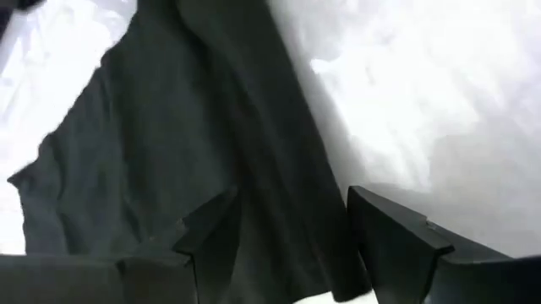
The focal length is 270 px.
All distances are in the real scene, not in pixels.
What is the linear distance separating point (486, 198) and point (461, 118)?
32 millimetres

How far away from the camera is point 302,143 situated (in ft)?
0.429

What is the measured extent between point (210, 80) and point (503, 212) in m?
0.149

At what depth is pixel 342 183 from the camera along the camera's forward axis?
5.16 inches

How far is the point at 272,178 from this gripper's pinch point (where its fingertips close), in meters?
0.031

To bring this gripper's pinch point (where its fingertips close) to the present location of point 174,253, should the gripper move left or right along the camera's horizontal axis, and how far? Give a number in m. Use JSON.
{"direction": "left", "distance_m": 0.030}

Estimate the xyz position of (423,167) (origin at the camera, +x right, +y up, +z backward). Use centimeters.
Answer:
(6.3, -0.5, -11.4)

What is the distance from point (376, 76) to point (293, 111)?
42 millimetres

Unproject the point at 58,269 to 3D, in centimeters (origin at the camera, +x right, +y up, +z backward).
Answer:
(-2.7, -1.5, -3.4)

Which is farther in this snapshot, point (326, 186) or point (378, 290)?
point (326, 186)

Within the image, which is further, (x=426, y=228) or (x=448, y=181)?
(x=448, y=181)

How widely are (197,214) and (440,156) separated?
97 mm

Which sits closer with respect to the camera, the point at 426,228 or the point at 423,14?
the point at 426,228

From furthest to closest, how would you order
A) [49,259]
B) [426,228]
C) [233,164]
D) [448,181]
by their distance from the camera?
[233,164]
[448,181]
[426,228]
[49,259]

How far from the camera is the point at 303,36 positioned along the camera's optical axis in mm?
147

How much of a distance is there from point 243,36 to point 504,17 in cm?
11.1

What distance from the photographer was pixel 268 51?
0.142 meters

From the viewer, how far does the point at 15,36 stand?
1.221 feet

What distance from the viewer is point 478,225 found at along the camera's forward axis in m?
0.102

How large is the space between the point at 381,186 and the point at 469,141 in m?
0.038

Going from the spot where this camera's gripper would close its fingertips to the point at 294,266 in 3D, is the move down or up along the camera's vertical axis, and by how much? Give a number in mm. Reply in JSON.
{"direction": "down", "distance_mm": 35}

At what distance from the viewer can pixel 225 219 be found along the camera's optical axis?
7.7 cm

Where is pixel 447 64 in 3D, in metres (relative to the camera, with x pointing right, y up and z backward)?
(0.072, 0.037, -0.112)

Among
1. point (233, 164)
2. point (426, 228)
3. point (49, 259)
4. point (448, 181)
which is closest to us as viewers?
point (49, 259)

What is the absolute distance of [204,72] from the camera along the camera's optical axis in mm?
160

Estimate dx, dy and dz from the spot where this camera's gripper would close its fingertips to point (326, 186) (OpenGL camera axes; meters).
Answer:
(0.015, 0.005, -0.016)

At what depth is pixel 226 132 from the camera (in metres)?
0.150
